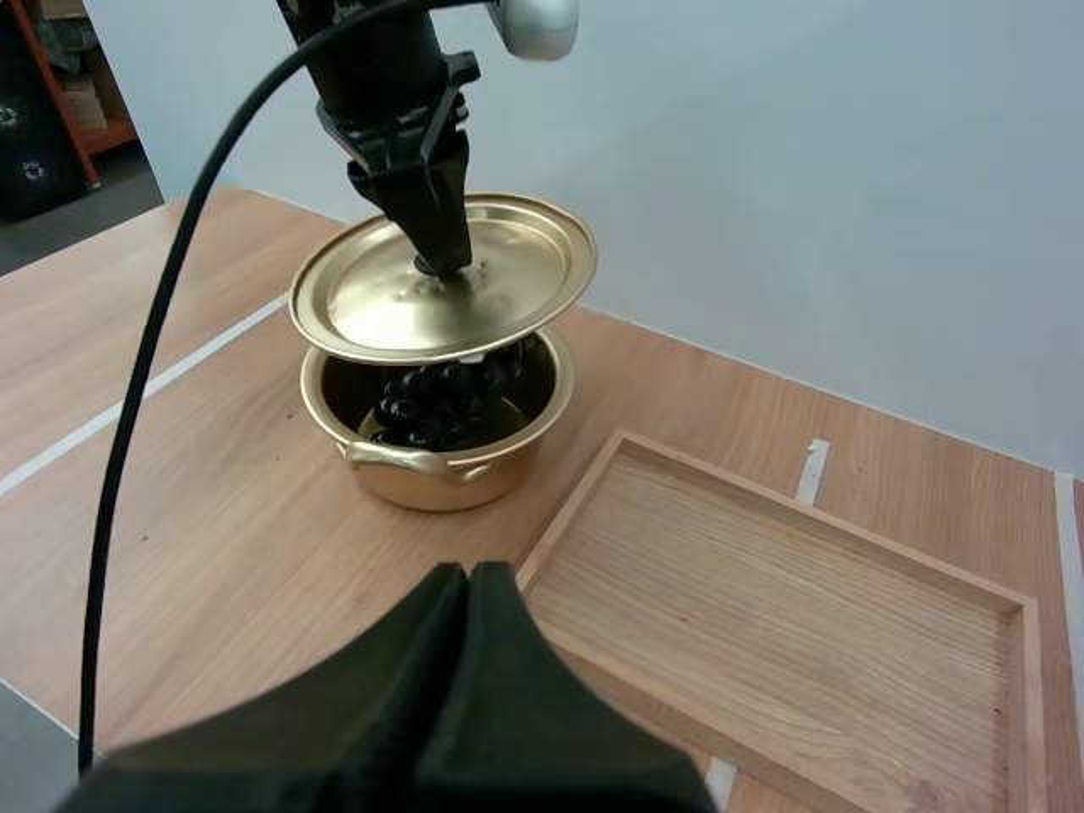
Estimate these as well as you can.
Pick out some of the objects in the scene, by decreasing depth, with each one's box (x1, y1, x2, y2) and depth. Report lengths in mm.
cardboard box: [58, 75, 108, 130], 2168 mm
gold metal pot: [301, 327, 574, 512], 420 mm
black round object: [483, 356, 512, 400], 412 mm
black round object: [461, 393, 489, 420], 408 mm
black round object: [445, 417, 467, 445], 403 mm
black round object: [398, 369, 432, 398], 403 mm
black round object: [374, 396, 423, 429], 399 mm
black round object: [415, 417, 447, 445], 399 mm
black round object: [439, 362, 474, 395], 399 mm
black round object: [406, 425, 442, 451], 393 mm
wooden tray: [518, 432, 1045, 813], 345 mm

